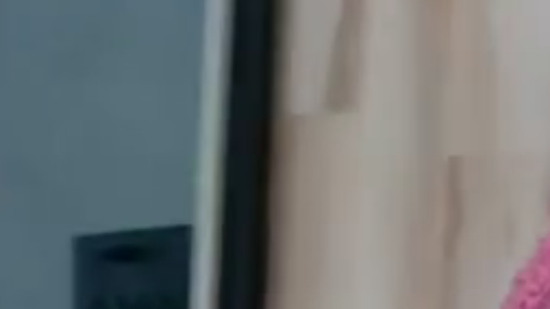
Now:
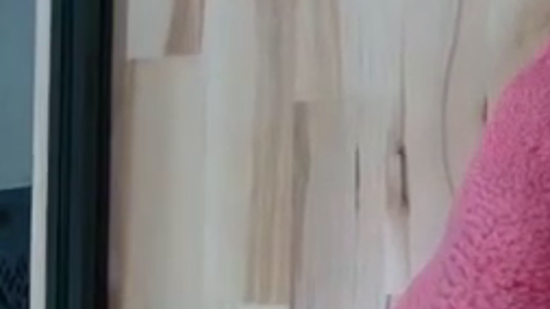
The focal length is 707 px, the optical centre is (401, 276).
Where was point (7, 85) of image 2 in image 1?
[145, 130]
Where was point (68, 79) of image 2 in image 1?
[235, 135]
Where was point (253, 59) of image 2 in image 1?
[408, 115]
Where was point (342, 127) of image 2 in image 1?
[495, 180]
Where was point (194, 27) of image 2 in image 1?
[352, 85]
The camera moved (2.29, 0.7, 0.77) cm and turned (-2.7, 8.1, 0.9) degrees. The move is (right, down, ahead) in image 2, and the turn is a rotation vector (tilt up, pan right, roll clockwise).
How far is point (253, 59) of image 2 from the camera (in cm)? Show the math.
Match in image 1: (408, 115)
Lens distortion: small
With the camera's turn undone = (408, 115) rotated by (2.7, -8.1, -0.9) degrees = (304, 79)
Parallax in x = 304 - 253 = 51 px
Pixels from centre = 304 - 401 = -97 px
Depth = (focal length · move right - pixels from centre · move ahead) / parallax = (707 · 2.29 - (-97) · 0.77) / 51 = (1619.03 - (-74.69)) / 51 = 1693.72 / 51 = 33.2 cm
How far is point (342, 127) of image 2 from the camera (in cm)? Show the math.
Match in image 1: (495, 180)
Lens distortion: small
With the camera's turn undone = (495, 180) rotated by (2.7, -8.1, -0.9) degrees = (393, 146)
Parallax in x = 393 - 342 = 51 px
Pixels from centre = 393 - 401 = -8 px
Depth = (focal length · move right - pixels from centre · move ahead) / parallax = (707 · 2.29 - (-8) · 0.77) / 51 = (1619.03 - (-6.16)) / 51 = 1625.19 / 51 = 31.9 cm
